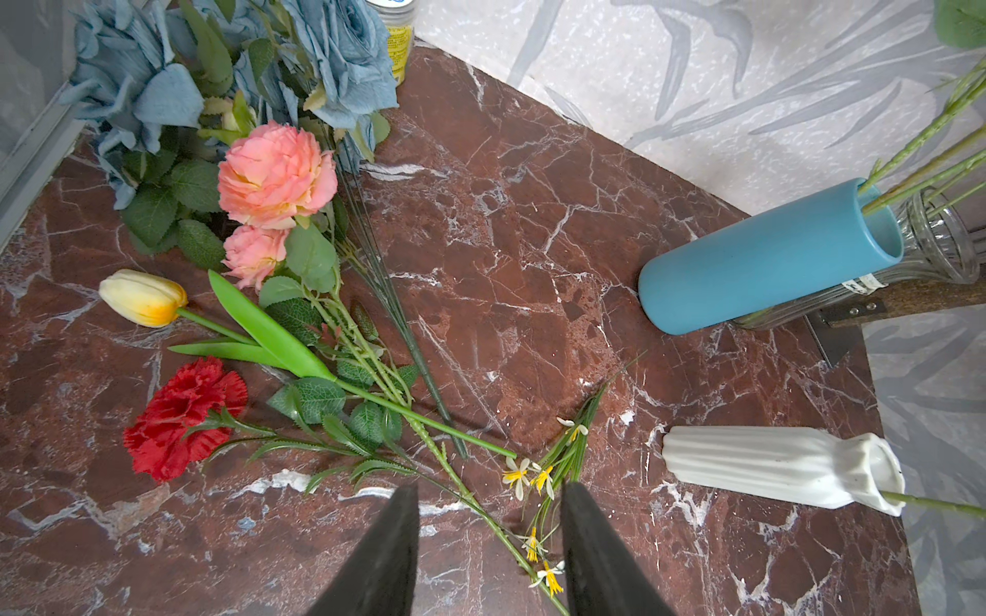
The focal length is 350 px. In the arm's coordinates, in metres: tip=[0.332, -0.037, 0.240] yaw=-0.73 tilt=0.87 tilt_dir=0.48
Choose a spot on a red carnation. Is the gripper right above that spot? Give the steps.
Red carnation: pixel (200, 390)
Going straight down, the gripper lands at: (388, 455)
Gap right in the picture ≈ -0.125 m
Gap up in the picture ≈ 0.040 m
Picture right, in the arm's axes = (cos(yaw), sin(yaw)) = (cos(-0.73), sin(-0.73)) = (0.745, -0.667)
Picture up, in the arm's axes = (-sin(yaw), cos(yaw)) = (0.667, 0.745)
Move = gap right × picture right + gap up × picture up = -0.125 × (0.745, -0.667) + 0.040 × (0.667, 0.745) = (-0.066, 0.113) m
Goal = tip + move = (0.332, -0.037) + (-0.066, 0.113) = (0.266, 0.076) m
Length of the move = √((-0.066)² + 0.113²) = 0.131 m
Lined up (within 0.02 m)? 0.131 ≥ 0.02, so no
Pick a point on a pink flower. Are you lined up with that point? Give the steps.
Pink flower: pixel (279, 183)
Going straight down, the gripper lands at: (388, 455)
Gap right in the picture ≈ -0.092 m
Gap up in the picture ≈ 0.152 m
Picture right, in the arm's axes = (cos(yaw), sin(yaw)) = (cos(-0.73), sin(-0.73)) = (0.745, -0.667)
Picture up, in the arm's axes = (-sin(yaw), cos(yaw)) = (0.667, 0.745)
Move = gap right × picture right + gap up × picture up = -0.092 × (0.745, -0.667) + 0.152 × (0.667, 0.745) = (0.033, 0.175) m
Goal = tip + move = (0.332, -0.037) + (0.033, 0.175) = (0.365, 0.138) m
Length of the move = √(0.033² + 0.175²) = 0.178 m
Lined up (within 0.02 m)? 0.178 ≥ 0.02, so no
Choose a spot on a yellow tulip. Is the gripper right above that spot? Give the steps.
Yellow tulip: pixel (141, 296)
Going straight down, the gripper lands at: (388, 455)
Gap right in the picture ≈ -0.175 m
Gap up in the picture ≈ 0.100 m
Picture right, in the arm's axes = (cos(yaw), sin(yaw)) = (cos(-0.73), sin(-0.73)) = (0.745, -0.667)
Picture up, in the arm's axes = (-sin(yaw), cos(yaw)) = (0.667, 0.745)
Move = gap right × picture right + gap up × picture up = -0.175 × (0.745, -0.667) + 0.100 × (0.667, 0.745) = (-0.064, 0.191) m
Goal = tip + move = (0.332, -0.037) + (-0.064, 0.191) = (0.268, 0.154) m
Length of the move = √((-0.064)² + 0.191²) = 0.201 m
Lined up (within 0.02 m)? 0.201 ≥ 0.02, so no
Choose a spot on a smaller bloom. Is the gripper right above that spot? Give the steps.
Smaller bloom: pixel (515, 476)
Going straight down, the gripper lands at: (388, 455)
Gap right in the picture ≈ 0.114 m
Gap up in the picture ≈ -0.019 m
Picture right, in the arm's axes = (cos(yaw), sin(yaw)) = (cos(-0.73), sin(-0.73)) = (0.745, -0.667)
Picture up, in the arm's axes = (-sin(yaw), cos(yaw)) = (0.667, 0.745)
Move = gap right × picture right + gap up × picture up = 0.114 × (0.745, -0.667) + (-0.019) × (0.667, 0.745) = (0.072, -0.090) m
Goal = tip + move = (0.332, -0.037) + (0.072, -0.090) = (0.404, -0.127) m
Length of the move = √(0.072² + (-0.090)²) = 0.115 m
Lined up (within 0.02 m)? 0.115 ≥ 0.02, so no
